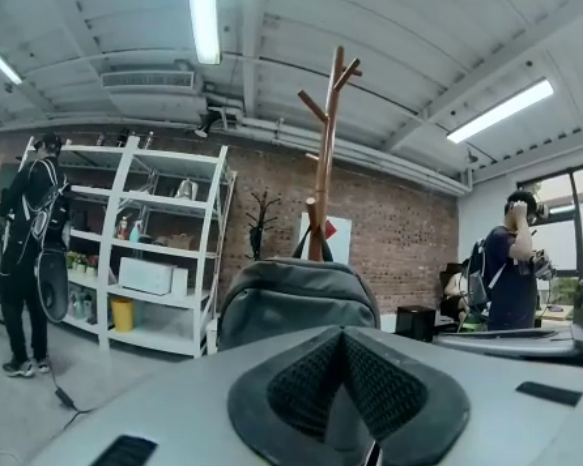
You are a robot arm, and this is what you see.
1. Distance of pixel 383,311 from the lens? No need to be exact.
2.4 m
2. Distance of pixel 319,81 from the lens? No need to be exact.
1.7 m
3. What distance is pixel 496,155 from the camera at? No need to be exact.
1.8 m
4. How far is pixel 383,311 to pixel 496,155? No need to be exact.
2.9 m
5. hey which is further back, pixel 443,176 or pixel 434,133
pixel 443,176
